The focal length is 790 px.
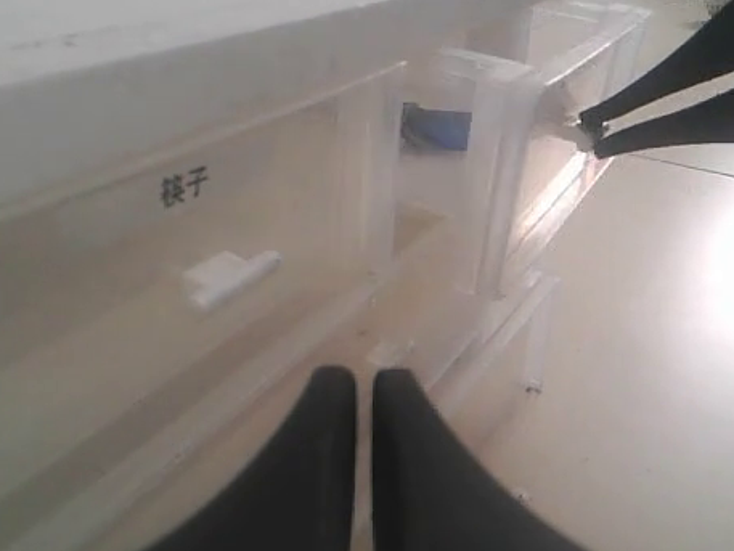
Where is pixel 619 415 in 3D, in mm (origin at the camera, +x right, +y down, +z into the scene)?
(135, 75, 428)

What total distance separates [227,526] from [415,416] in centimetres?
3.1

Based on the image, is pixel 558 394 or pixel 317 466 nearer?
pixel 317 466

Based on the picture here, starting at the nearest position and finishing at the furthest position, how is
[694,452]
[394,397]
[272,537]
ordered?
1. [272,537]
2. [394,397]
3. [694,452]

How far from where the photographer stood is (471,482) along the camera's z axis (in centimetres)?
8.1

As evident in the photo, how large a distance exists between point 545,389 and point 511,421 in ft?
0.12

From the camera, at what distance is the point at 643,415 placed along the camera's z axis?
429mm

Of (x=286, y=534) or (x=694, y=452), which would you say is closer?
(x=286, y=534)

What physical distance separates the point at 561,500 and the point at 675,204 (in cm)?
39.5

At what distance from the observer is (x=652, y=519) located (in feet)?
1.20

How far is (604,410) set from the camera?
432 millimetres

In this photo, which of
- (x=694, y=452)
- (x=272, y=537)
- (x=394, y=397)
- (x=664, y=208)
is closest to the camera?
(x=272, y=537)

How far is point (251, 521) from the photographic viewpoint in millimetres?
74

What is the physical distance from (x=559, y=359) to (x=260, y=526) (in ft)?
1.38

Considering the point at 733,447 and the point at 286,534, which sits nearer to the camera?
the point at 286,534

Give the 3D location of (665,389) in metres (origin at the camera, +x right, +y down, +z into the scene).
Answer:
(0.168, 0.064, 0.449)

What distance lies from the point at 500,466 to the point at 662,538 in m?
0.08

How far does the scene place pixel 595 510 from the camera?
0.37m

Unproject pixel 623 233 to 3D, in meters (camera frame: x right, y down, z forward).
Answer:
(0.205, -0.034, 0.630)

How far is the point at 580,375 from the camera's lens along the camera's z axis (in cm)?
46.0

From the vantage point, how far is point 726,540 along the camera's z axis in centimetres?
35.6

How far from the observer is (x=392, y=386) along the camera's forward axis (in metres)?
0.11

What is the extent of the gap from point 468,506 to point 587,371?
16.02 inches
